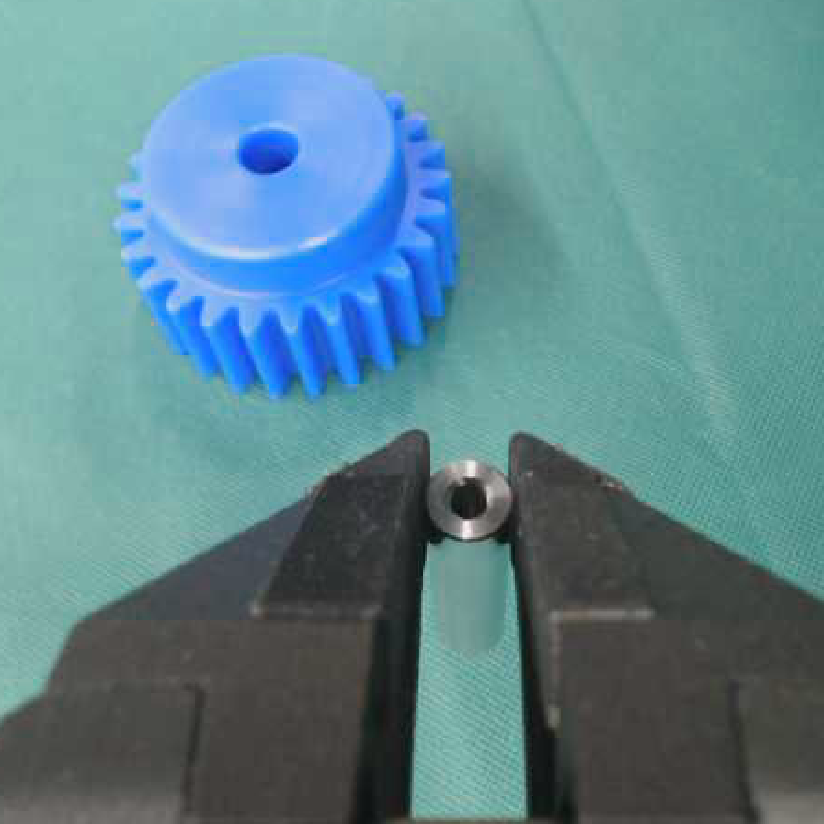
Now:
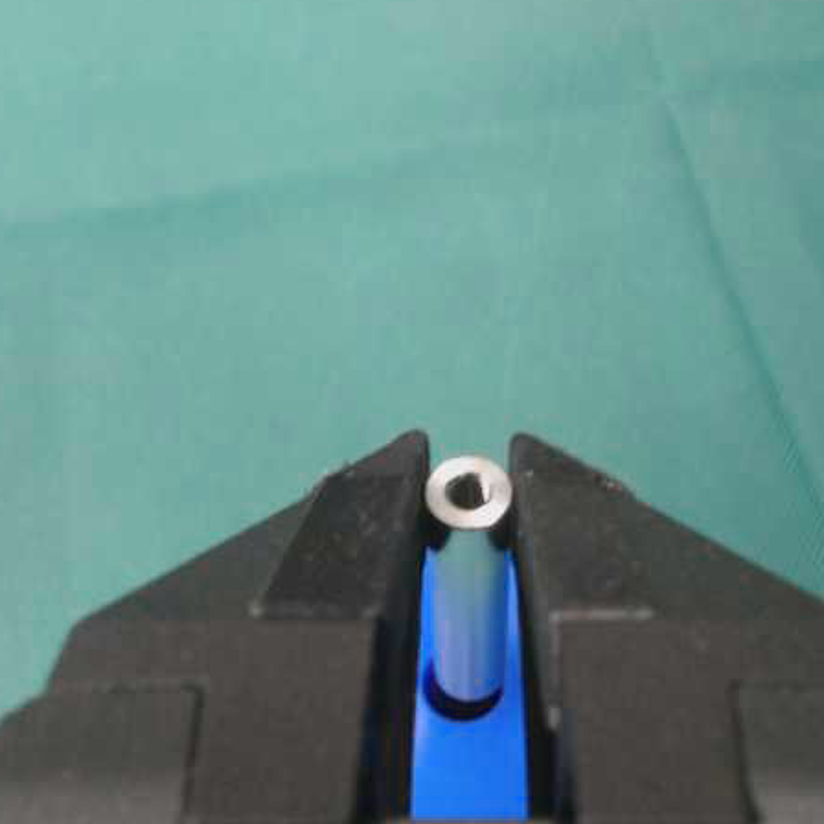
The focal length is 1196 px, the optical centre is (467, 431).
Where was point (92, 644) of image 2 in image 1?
on the gripper
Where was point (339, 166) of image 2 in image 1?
out of view
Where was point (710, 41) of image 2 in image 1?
out of view
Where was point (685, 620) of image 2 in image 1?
on the gripper
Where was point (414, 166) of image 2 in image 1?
out of view
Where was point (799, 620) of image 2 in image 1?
on the gripper
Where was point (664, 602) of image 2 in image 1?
on the gripper
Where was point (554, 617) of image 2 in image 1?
on the gripper
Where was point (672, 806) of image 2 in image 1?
on the gripper
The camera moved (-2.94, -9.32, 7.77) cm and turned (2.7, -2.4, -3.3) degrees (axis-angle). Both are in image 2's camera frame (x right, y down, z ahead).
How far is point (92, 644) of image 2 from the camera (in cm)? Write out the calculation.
In image 1: it moves with the camera, so can't triangulate
Depth by eye ≈ 9.0 cm
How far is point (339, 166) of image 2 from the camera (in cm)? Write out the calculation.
In image 1: out of view, so can't triangulate
Depth by eye ≈ 31.7 cm
